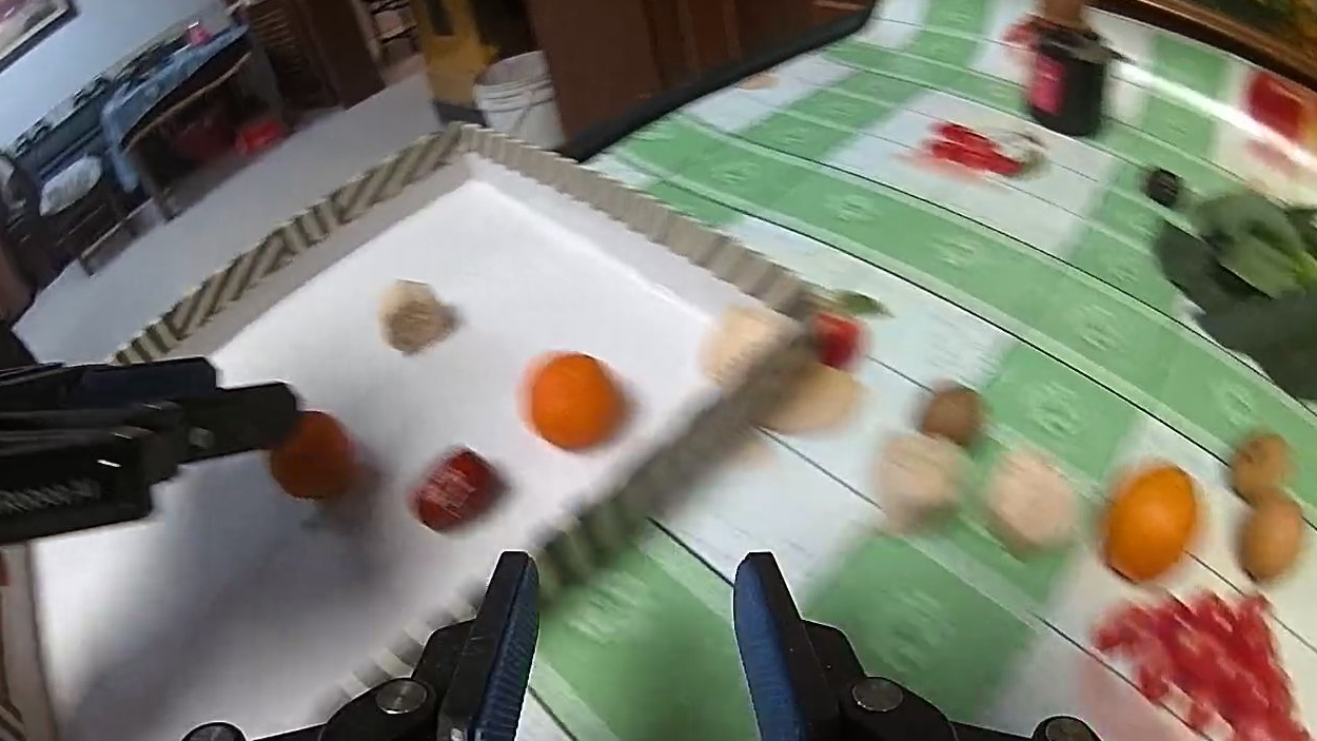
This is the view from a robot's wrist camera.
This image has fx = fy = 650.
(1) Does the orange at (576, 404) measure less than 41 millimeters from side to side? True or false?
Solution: True.
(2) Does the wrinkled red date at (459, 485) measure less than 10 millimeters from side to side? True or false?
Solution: False.
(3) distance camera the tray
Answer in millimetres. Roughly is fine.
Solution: The tray is at a depth of 186 millimeters.
